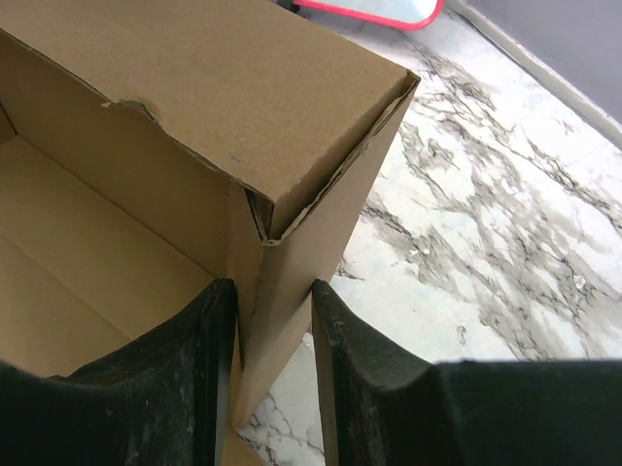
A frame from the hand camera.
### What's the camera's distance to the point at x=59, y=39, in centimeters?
9.8 cm

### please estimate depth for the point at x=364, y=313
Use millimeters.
266 mm

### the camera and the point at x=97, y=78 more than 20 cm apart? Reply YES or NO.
NO

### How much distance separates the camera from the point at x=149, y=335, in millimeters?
92 mm

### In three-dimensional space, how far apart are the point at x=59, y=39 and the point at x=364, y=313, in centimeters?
21.6 cm

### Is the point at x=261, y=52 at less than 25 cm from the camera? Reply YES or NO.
YES

